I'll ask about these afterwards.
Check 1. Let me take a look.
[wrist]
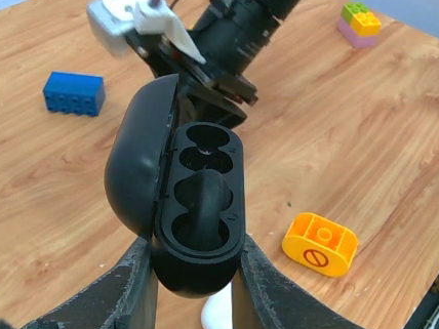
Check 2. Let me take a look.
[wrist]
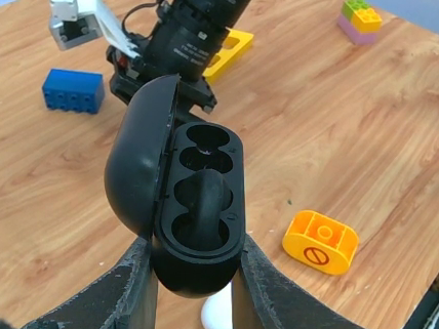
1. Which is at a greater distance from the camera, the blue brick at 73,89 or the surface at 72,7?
I think the blue brick at 73,89.
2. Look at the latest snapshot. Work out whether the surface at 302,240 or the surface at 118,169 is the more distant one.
That would be the surface at 302,240.
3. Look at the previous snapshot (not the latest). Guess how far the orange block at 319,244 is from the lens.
The camera is 40 centimeters from the orange block at 319,244.
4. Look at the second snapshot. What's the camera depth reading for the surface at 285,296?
9 centimeters or so.
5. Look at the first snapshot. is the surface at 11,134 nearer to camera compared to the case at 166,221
No
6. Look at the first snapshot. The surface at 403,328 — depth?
The camera is 39 centimeters from the surface at 403,328.
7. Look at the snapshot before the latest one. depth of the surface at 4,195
The camera is 45 centimeters from the surface at 4,195.
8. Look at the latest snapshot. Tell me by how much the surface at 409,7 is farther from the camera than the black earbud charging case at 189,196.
The gap is 67 centimeters.
